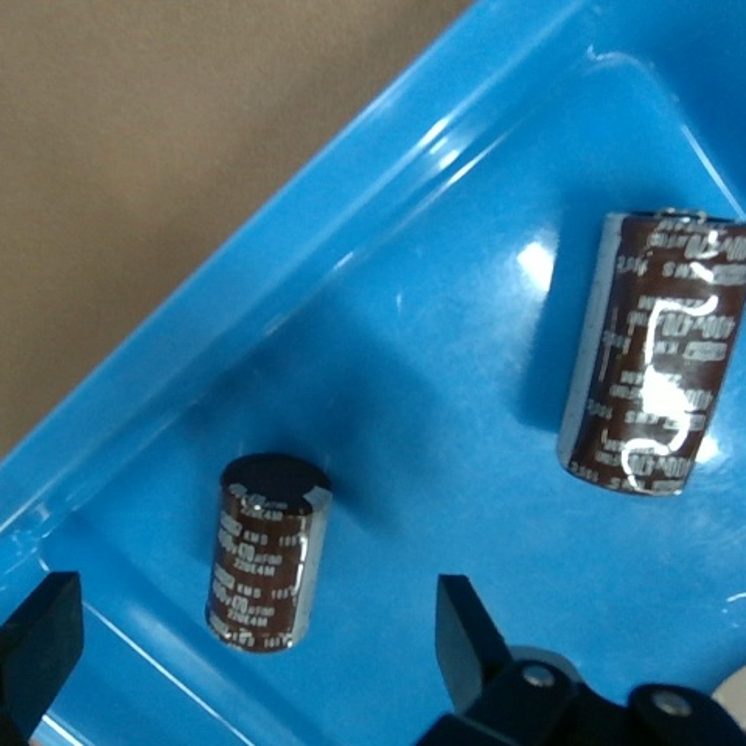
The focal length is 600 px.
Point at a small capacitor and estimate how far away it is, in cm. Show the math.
Position in the image: (266, 552)
Edge pixels: (257, 653), (280, 454)
Size in the image = sqrt((280 - 257)^2 + (653 - 454)^2) = 200 px
Actual size ≈ 5.3 cm
Distance = focal length * actual size / size in the image = 600 * 5.3 / 200 = 15.9 cm
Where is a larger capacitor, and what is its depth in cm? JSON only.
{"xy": [658, 356], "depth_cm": 12.7}
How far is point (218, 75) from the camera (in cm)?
14.1
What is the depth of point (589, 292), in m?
0.15
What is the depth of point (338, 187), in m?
0.12
